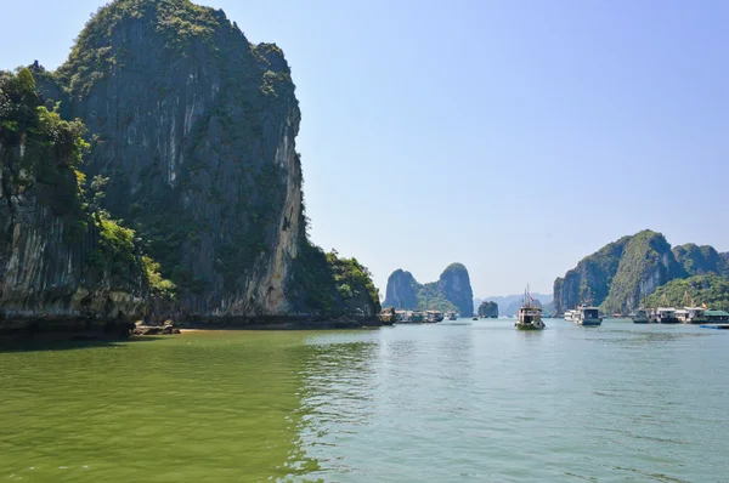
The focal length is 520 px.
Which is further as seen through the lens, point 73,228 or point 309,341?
point 309,341

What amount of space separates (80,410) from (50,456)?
16.7 feet

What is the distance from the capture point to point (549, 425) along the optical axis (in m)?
14.6

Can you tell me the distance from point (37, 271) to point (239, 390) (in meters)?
30.4

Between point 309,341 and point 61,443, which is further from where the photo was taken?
point 309,341

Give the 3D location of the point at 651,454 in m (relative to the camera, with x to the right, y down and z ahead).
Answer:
(6.52, 4.84, 11.69)

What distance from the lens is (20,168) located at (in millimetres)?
39406

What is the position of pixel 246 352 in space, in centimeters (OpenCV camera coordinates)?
(-845, 793, 3672)

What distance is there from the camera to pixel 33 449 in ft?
35.4

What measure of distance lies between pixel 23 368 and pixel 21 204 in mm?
19589

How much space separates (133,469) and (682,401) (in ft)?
61.1

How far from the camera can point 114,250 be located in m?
50.6

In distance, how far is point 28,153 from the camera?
132ft

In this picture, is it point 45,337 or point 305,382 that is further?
point 45,337

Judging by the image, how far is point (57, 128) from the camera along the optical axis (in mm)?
44438

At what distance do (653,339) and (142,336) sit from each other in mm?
60064

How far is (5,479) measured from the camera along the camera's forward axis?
29.1 feet

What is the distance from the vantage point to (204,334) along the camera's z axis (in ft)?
214

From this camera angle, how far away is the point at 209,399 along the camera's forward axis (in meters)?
17.0

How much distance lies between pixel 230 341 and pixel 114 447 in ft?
132

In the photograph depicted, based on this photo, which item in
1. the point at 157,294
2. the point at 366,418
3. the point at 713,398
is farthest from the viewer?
the point at 157,294

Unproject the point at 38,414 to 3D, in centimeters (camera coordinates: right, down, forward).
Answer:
(-908, 482, 1434)

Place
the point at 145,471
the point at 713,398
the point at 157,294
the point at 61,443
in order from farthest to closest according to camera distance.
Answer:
the point at 157,294 → the point at 713,398 → the point at 61,443 → the point at 145,471
